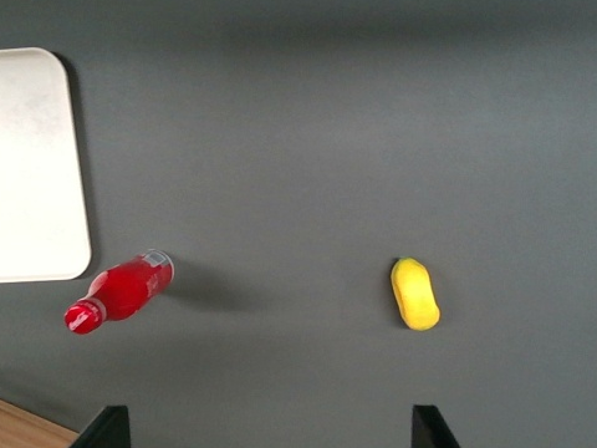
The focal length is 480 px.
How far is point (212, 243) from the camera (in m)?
0.578
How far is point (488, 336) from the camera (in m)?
0.593
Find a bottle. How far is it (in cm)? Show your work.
Location: (122, 288)
Opposite edges: (107, 270), (130, 315)
Size in the image = sqrt((130 - 107)**2 + (315 - 270)**2) = 51 px
Real size ~ 5.1 cm
Distance from the camera = focal length * real size / size in the image = 480 * 5.1 / 51 = 48.0 cm
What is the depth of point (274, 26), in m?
0.535
